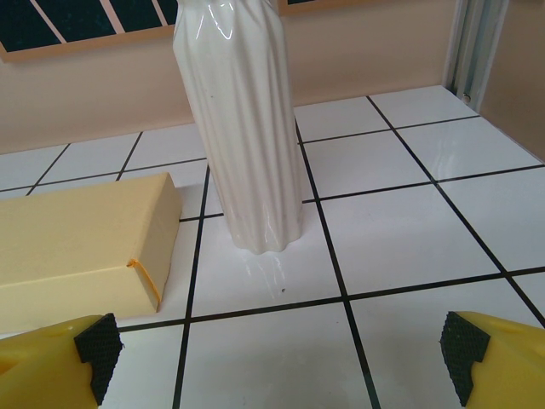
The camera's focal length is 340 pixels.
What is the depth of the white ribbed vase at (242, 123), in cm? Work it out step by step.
Physical size ~ 5.6 cm
Edges: (198, 129), (294, 117)
Size in pixels = sqrt((294 - 198)**2 + (129 - 117)**2) = 97 px
Distance from the camera = focal length * physical size / size in pixels = 340 * 5.6 / 97 = 19.6 cm
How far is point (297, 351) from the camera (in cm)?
18.6
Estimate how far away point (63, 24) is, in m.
0.398
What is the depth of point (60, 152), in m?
0.430
